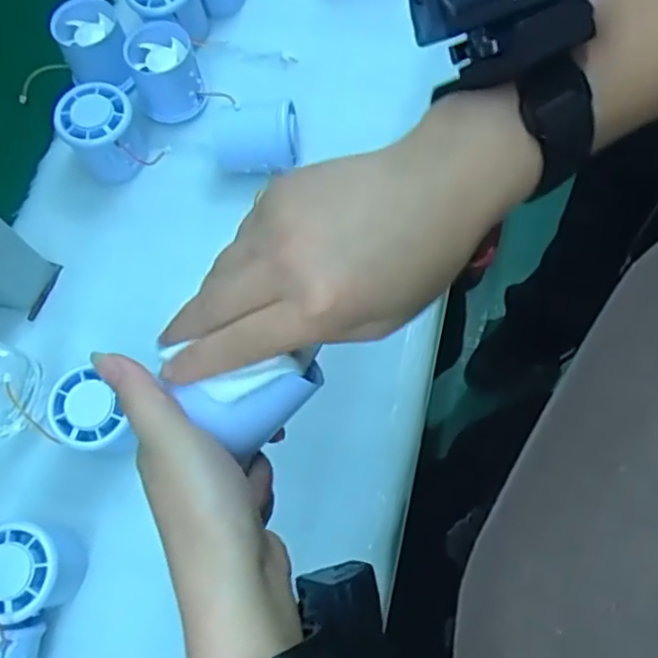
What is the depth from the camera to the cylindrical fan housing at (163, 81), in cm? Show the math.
Edge pixels: (147, 23), (184, 122)
Actual span parallel to the image plane ~ 8.5 cm
Span in the image = sqrt((184 - 147)**2 + (122 - 23)**2) = 106 px
Focal length ~ 650 px
Distance from the camera = focal length * actual span / span in the image = 650 * 8.5 / 106 = 52.1 cm
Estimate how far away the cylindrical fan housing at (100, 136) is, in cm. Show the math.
Edge pixels: (67, 92), (137, 173)
Actual span parallel to the image plane ~ 8.4 cm
Span in the image = sqrt((137 - 67)**2 + (173 - 92)**2) = 107 px
Distance from the camera = focal length * actual span / span in the image = 650 * 8.4 / 107 = 51.0 cm
